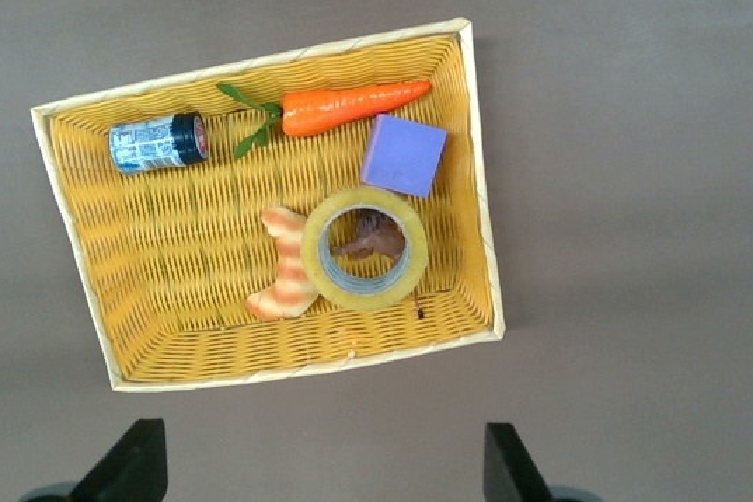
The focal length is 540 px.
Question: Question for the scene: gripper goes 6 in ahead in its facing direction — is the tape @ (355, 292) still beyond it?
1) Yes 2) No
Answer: 1

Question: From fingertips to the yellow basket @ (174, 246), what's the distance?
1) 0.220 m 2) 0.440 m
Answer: 2

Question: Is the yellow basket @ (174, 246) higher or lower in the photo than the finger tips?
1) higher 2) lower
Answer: 1

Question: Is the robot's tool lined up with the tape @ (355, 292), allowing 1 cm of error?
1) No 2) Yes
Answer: 1

